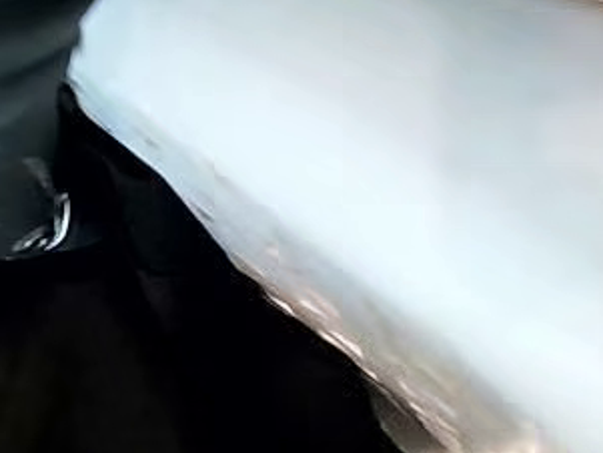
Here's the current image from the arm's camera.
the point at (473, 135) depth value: 2 inches
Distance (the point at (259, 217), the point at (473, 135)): 1 inch
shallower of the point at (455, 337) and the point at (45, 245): The point at (455, 337)
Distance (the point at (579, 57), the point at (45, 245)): 3 inches
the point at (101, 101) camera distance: 3 inches
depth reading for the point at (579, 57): 2 inches
